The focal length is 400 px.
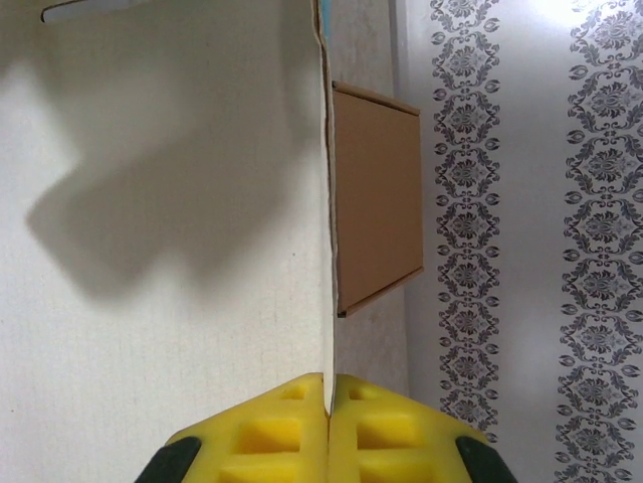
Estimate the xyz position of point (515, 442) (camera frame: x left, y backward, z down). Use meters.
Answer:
(-0.236, -0.475, 0.238)

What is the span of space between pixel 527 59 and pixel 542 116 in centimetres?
5.8

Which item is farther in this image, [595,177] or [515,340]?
[515,340]

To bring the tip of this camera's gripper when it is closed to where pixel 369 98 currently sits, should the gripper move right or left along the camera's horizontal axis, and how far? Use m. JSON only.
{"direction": "right", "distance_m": 0.034}

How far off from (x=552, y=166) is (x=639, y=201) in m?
0.082

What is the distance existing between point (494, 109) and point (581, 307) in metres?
0.228

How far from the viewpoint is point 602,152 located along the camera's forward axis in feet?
1.238

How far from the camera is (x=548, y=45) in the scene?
38.3 centimetres

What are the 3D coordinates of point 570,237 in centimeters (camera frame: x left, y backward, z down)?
(-25.7, -40.5, -0.8)

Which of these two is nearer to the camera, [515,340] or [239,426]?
[239,426]

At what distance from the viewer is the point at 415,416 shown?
0.230 ft

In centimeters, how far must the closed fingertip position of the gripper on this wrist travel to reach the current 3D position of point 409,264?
27.6

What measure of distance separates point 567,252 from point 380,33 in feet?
0.980

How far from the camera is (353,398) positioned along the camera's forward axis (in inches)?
3.10

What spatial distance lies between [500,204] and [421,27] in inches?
8.53

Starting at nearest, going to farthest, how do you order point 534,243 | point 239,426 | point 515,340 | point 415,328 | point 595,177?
point 239,426
point 595,177
point 534,243
point 515,340
point 415,328

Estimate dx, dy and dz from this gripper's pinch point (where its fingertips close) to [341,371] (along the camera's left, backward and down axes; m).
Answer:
(-0.017, -0.271, 0.081)

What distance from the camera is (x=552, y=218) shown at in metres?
0.410

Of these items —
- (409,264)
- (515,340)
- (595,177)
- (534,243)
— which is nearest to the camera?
(409,264)

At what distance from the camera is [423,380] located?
20.62 inches

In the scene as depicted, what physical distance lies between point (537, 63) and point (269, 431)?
446 millimetres

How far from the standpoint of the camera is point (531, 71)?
1.293ft

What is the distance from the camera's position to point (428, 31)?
437 mm

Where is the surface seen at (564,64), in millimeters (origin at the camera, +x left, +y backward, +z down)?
(-235, -380, -175)

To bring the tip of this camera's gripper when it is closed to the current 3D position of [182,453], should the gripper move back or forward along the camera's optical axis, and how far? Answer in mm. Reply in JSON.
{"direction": "back", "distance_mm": 34}

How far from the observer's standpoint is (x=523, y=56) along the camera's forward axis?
39.5 centimetres

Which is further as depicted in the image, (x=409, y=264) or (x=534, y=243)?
(x=534, y=243)
